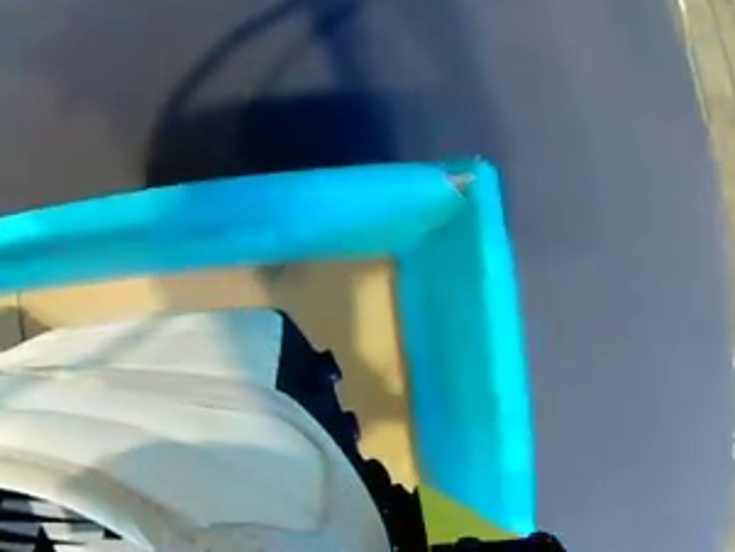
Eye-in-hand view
[INFO] distance from the shoebox located at (213, 218) to the surface at (89, 150) (metres): 0.174
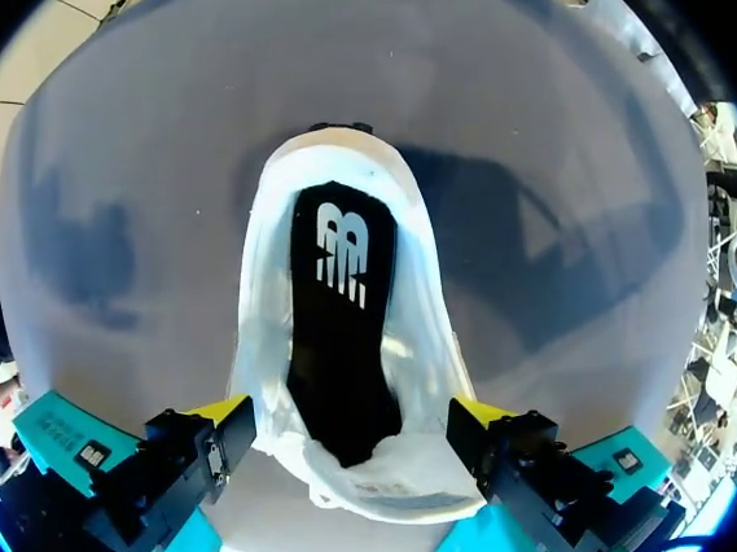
[INFO] distance from the surface at (179, 239) to the surface at (316, 209) (metres): 0.134
